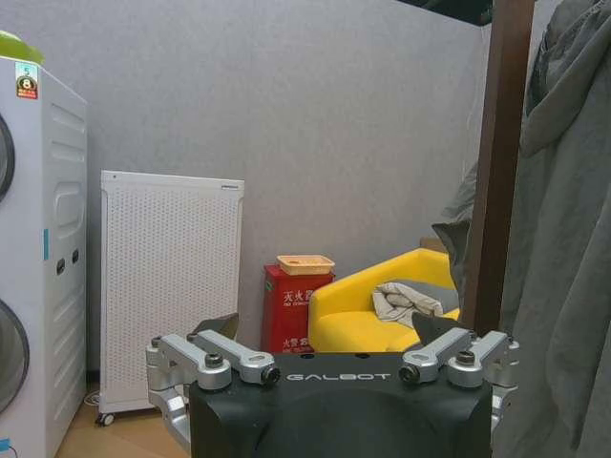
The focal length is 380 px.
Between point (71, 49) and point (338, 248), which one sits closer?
point (71, 49)

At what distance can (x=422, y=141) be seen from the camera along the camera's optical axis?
85.07 inches

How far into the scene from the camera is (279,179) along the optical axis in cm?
189.1

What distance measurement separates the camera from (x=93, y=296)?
1586 mm

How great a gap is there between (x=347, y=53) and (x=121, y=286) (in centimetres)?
153.0

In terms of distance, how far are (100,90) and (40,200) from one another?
0.770m

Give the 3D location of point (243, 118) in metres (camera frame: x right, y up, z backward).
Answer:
(-0.301, 0.550, -1.786)

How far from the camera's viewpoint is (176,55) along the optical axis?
1.640 metres

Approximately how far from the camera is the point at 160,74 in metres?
1.631

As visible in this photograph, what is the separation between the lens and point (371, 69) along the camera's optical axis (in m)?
1.985

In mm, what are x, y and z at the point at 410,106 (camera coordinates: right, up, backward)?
(579, 717, -2099)

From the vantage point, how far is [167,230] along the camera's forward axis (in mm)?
1454

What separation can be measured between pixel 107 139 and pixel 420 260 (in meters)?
1.547

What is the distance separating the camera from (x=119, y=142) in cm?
160.9

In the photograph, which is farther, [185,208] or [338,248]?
[338,248]

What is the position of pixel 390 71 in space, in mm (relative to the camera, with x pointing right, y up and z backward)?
(451, 883, -2026)

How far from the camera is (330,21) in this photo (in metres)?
1.871

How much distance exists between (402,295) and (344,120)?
37.18 inches

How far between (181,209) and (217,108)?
22.02 inches

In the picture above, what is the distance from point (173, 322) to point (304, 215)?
82.8 centimetres
